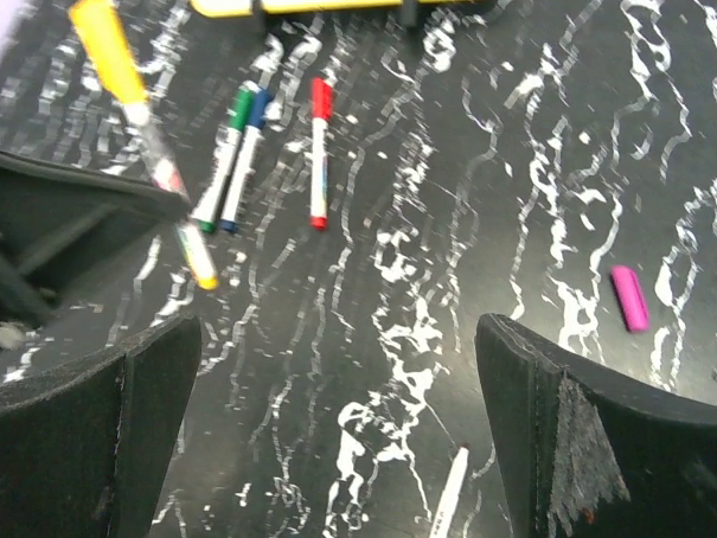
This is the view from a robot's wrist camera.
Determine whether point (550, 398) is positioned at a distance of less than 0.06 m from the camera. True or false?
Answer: false
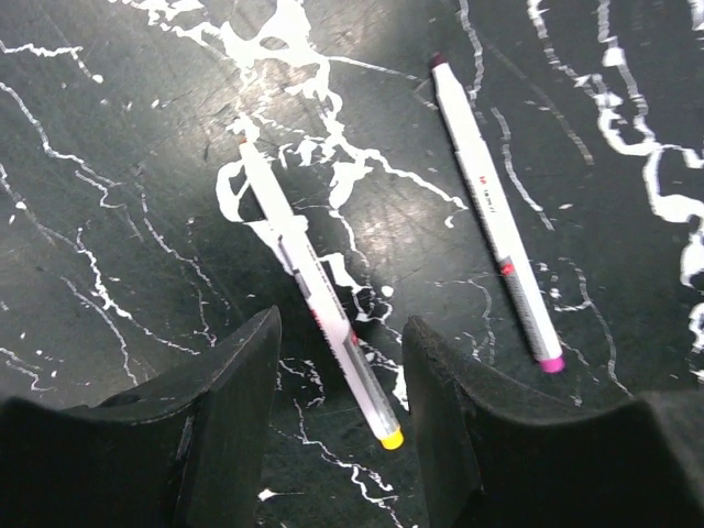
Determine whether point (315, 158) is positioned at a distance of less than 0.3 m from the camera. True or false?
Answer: true
